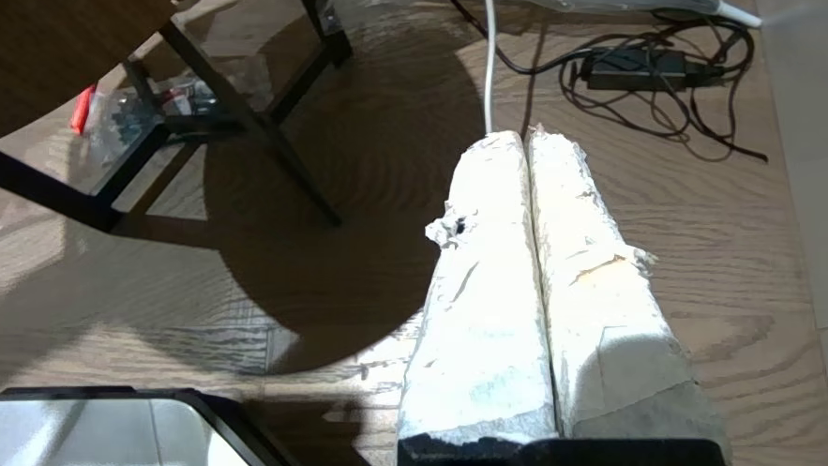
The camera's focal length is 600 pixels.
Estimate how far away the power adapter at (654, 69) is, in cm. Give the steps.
True span: about 15.6 cm
Edge pixels: (583, 69), (715, 69)
Apparent span = 715 - 583 = 132 px
Distance from the camera = focal length * true span / apparent span = 600 * 15.6 / 132 = 70.9 cm
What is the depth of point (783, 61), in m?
0.669
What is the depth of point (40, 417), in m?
0.405
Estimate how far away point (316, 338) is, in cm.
66.5
